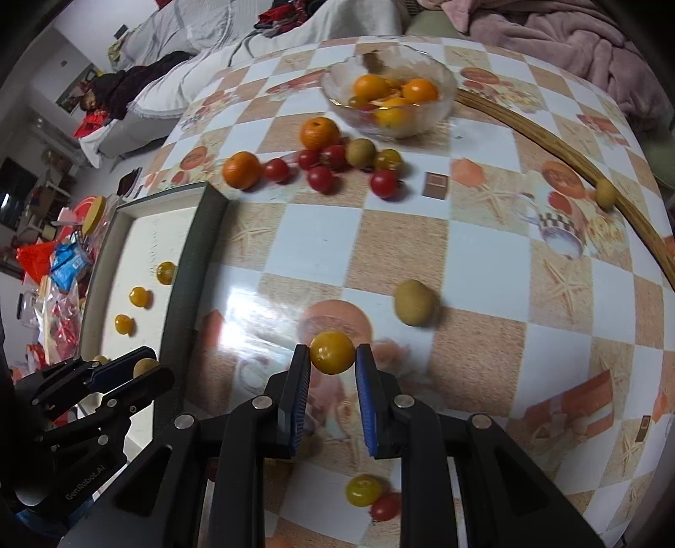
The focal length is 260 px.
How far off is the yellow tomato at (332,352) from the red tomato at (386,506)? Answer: 112 millimetres
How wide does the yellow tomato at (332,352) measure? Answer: 21 millimetres
